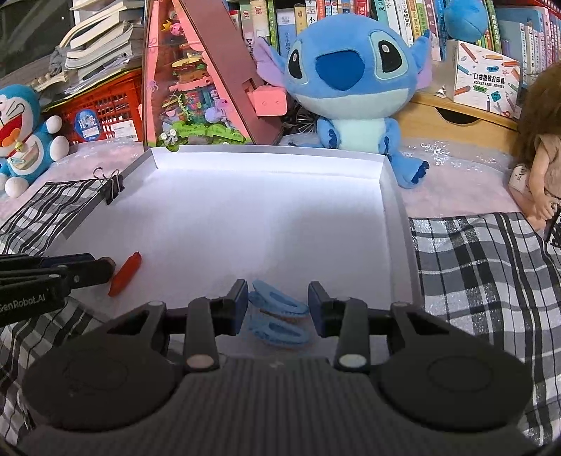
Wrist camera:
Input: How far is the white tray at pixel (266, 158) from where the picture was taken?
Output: Depth: 28.6 cm.
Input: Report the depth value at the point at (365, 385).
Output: Maybe 4.7 cm.
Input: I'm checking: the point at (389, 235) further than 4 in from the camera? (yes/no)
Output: yes
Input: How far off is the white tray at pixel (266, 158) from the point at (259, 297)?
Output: Somewhere around 17.3 cm.
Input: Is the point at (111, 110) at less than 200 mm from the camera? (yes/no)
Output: no
